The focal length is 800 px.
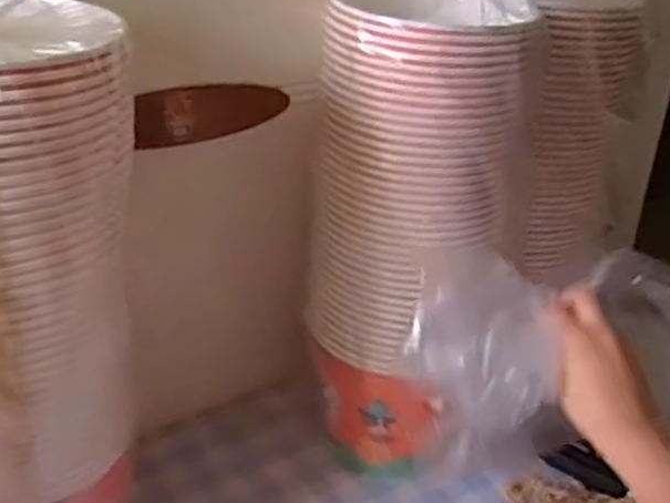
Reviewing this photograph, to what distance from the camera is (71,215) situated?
1.525ft

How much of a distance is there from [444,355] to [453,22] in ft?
0.840

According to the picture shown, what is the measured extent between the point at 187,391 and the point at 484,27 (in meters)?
0.532

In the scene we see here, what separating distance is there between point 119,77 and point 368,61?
0.191m

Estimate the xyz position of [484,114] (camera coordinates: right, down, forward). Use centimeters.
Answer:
(11.2, -10.4, 58.6)

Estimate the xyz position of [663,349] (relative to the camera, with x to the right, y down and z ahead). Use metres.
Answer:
(0.288, 0.084, 0.701)

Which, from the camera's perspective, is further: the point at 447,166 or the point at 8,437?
the point at 447,166

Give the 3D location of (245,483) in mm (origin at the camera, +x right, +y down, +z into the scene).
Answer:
(-82, 210, 762)

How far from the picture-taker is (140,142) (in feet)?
2.189

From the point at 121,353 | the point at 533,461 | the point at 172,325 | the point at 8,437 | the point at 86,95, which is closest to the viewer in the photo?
the point at 86,95

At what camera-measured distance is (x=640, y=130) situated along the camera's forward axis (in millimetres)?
1093

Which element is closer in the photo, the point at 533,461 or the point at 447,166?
the point at 447,166

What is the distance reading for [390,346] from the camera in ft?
2.225

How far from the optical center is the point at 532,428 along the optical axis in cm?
81.3

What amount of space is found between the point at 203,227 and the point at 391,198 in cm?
30.2

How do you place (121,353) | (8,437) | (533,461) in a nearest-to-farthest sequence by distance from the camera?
1. (8,437)
2. (121,353)
3. (533,461)

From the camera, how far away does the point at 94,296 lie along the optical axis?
1.697 feet

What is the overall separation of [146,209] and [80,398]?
13.62 inches

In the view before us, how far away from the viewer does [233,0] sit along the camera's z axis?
2.842ft

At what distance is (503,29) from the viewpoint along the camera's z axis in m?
0.569

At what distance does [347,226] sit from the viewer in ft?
2.186

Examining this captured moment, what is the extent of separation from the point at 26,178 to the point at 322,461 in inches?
17.62
